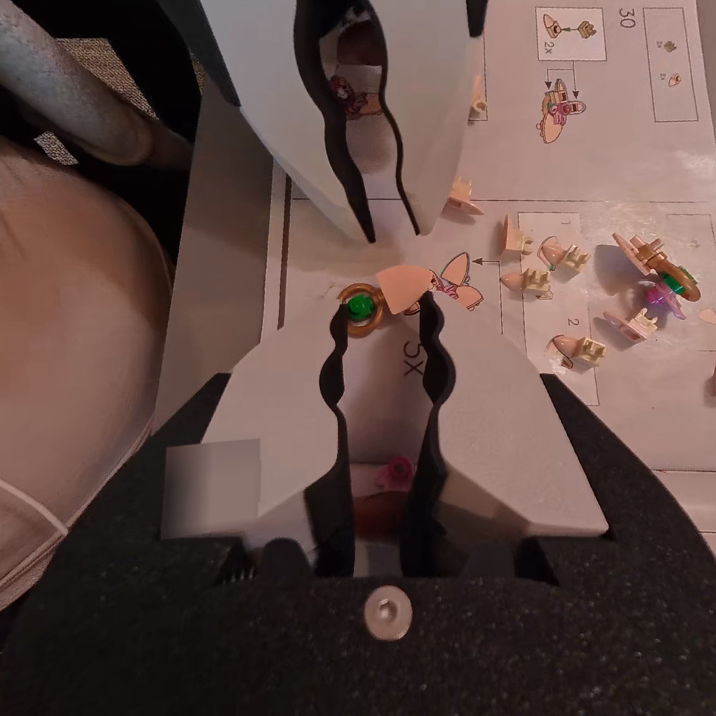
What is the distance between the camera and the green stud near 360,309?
About 14.3 centimeters
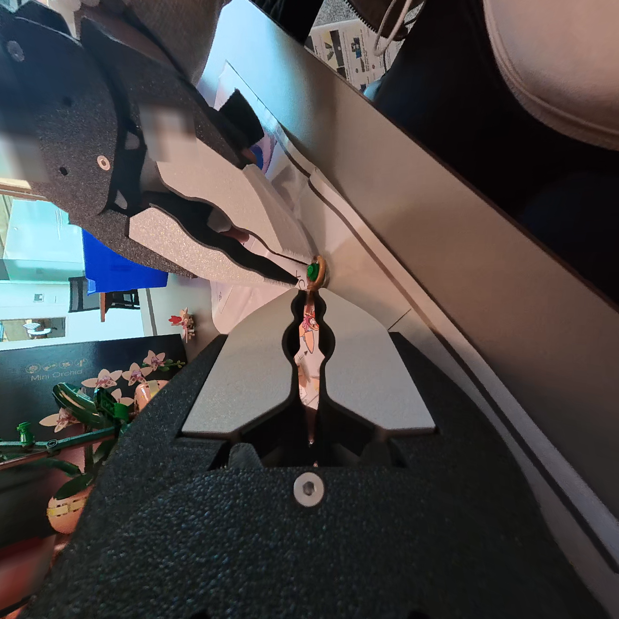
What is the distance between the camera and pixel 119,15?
About 11.7 centimeters
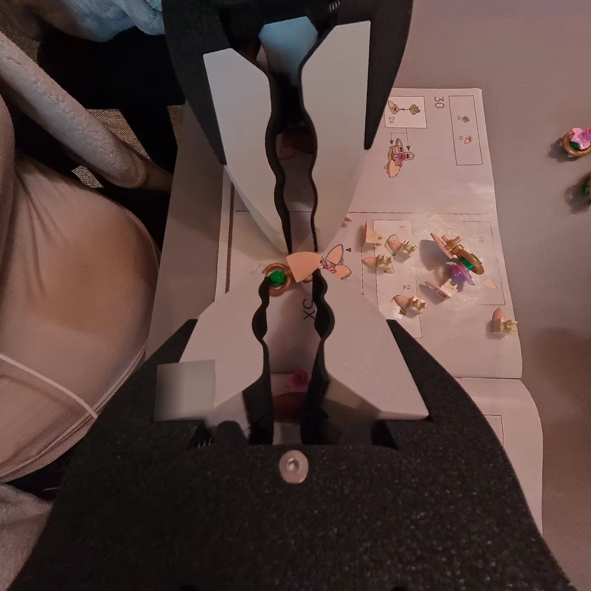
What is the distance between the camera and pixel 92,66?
About 21.8 centimeters
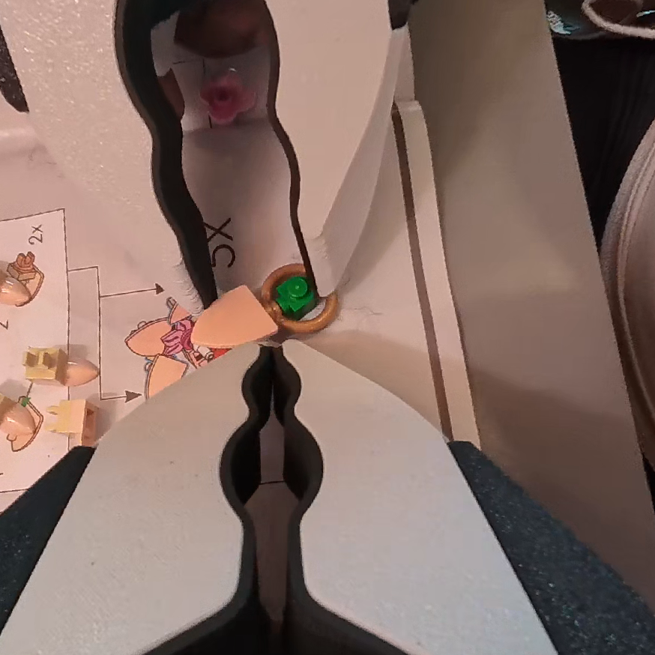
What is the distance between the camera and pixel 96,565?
About 7.1 centimeters
